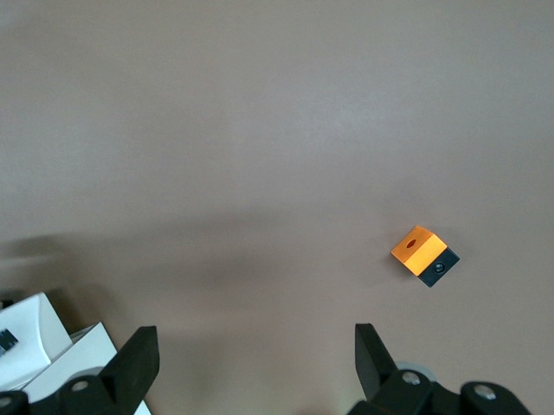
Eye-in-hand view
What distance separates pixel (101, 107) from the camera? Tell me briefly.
The picture puts pixel (101, 107) at a depth of 60.4 cm.
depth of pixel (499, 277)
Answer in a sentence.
In this image, the depth of pixel (499, 277) is roughly 63.5 cm.
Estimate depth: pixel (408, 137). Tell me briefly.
The range from the camera to pixel (408, 137) is 59.9 cm.
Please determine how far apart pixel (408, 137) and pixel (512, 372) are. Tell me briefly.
Between pixel (408, 137) and pixel (512, 372), the distance is 51.7 cm.
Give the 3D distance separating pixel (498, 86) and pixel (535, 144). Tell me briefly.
From pixel (498, 86) to pixel (535, 144) it is 12.5 cm.
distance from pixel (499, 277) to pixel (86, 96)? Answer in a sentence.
A string stretched from pixel (499, 277) to pixel (86, 96) would measure 84.2 cm.
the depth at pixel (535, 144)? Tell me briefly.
Pixel (535, 144) lies at roughly 59.4 cm from the camera.
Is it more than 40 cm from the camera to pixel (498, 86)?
yes
